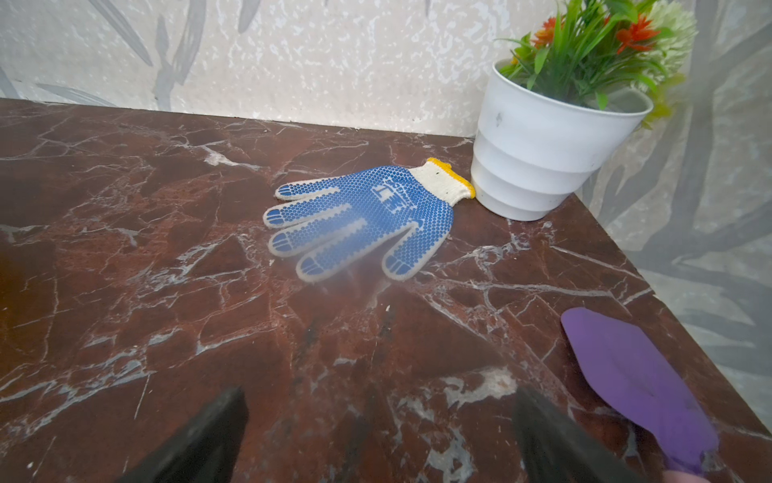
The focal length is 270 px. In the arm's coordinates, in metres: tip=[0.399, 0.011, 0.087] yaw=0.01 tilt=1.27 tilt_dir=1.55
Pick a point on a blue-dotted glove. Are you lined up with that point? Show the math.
Blue-dotted glove: pixel (341, 215)
Spot straight below the gripper: (368, 450)
Error right in the image ≈ -0.033 m
Error up in the image ≈ 0.175 m
Image right, in the arm's axes = (cos(yaw), sin(yaw)) = (cos(0.01), sin(0.01)) = (1.000, 0.010)
Image up, in the arm's axes = (-sin(yaw), cos(yaw)) = (-0.010, 1.000)
Move = error right · image right + error up · image up = -0.033 · (1.000, 0.010) + 0.175 · (-0.010, 1.000) = (-0.035, 0.175) m
New position = tip + move = (0.399, 0.011) + (-0.035, 0.175) = (0.364, 0.186) m
Distance to move = √((-0.035)² + 0.175²) = 0.178 m
Lined up (within 0.02 m)? 0.178 ≥ 0.02, so no
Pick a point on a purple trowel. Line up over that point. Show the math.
Purple trowel: pixel (628, 373)
Spot straight below the gripper: (368, 450)
Error right in the image ≈ 0.161 m
Error up in the image ≈ 0.037 m
Image right, in the arm's axes = (cos(yaw), sin(yaw)) = (cos(0.01), sin(0.01)) = (1.000, 0.010)
Image up, in the arm's axes = (-sin(yaw), cos(yaw)) = (-0.010, 1.000)
Move = error right · image right + error up · image up = 0.161 · (1.000, 0.010) + 0.037 · (-0.010, 1.000) = (0.161, 0.039) m
New position = tip + move = (0.399, 0.011) + (0.161, 0.039) = (0.560, 0.050) m
Distance to move = √(0.161² + 0.039²) = 0.166 m
Lined up already (within 0.02 m)? 0.166 ≥ 0.02, so no
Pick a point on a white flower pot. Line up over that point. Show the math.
White flower pot: pixel (545, 141)
Spot straight below the gripper: (368, 450)
Error right in the image ≈ 0.133 m
Error up in the image ≈ 0.180 m
Image right, in the arm's axes = (cos(yaw), sin(yaw)) = (cos(0.01), sin(0.01)) = (1.000, 0.010)
Image up, in the arm's axes = (-sin(yaw), cos(yaw)) = (-0.010, 1.000)
Move = error right · image right + error up · image up = 0.133 · (1.000, 0.010) + 0.180 · (-0.010, 1.000) = (0.131, 0.181) m
New position = tip + move = (0.399, 0.011) + (0.131, 0.181) = (0.530, 0.192) m
Distance to move = √(0.131² + 0.181²) = 0.223 m
Lined up already (within 0.02 m)? 0.223 ≥ 0.02, so no
